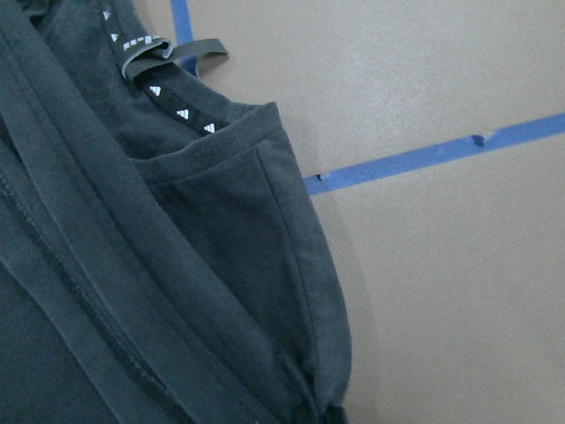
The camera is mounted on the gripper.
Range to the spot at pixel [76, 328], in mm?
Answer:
189 mm
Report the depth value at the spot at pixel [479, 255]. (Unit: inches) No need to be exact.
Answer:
7 in
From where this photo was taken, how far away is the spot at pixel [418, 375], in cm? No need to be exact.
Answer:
17 cm
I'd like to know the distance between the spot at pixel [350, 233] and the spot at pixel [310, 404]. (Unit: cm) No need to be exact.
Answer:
8 cm
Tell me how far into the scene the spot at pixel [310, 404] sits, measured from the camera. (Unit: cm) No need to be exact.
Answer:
17 cm
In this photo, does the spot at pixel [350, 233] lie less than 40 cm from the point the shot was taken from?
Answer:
yes
